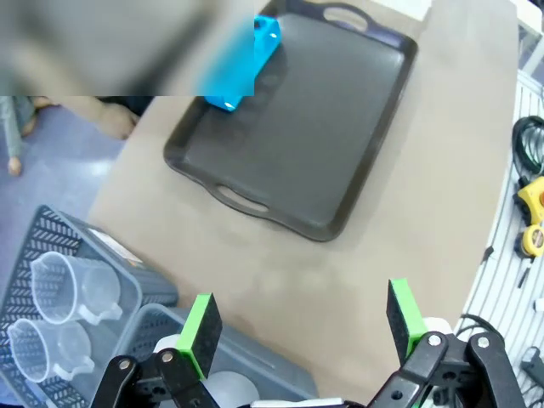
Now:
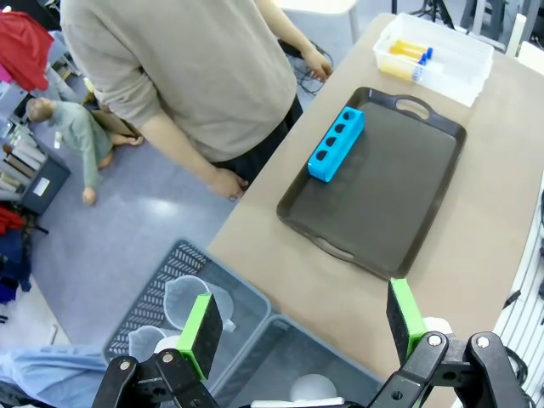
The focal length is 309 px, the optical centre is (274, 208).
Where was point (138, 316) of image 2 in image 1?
[16, 306]
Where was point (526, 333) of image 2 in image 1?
[501, 298]
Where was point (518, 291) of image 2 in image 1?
[491, 247]
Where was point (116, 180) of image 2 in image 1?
[40, 145]
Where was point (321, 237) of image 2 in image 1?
[224, 185]
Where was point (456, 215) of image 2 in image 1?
[408, 149]
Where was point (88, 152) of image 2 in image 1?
[9, 119]
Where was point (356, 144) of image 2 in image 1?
[270, 63]
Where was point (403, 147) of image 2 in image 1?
[333, 64]
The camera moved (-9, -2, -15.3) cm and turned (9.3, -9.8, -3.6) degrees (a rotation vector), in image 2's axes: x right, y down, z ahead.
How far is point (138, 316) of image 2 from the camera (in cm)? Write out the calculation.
Same point in image 1: (16, 306)
Lens distortion: too large to triangulate
Estimated depth: about 53.4 cm
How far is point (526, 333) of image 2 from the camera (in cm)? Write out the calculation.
Same point in image 1: (501, 298)
Lens distortion: too large to triangulate
Estimated depth: about 51.4 cm
